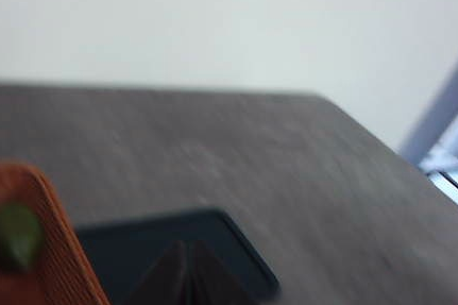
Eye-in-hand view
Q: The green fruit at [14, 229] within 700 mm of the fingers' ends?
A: yes
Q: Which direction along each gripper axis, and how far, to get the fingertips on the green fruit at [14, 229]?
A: 177 mm left, 185 mm down and 320 mm forward
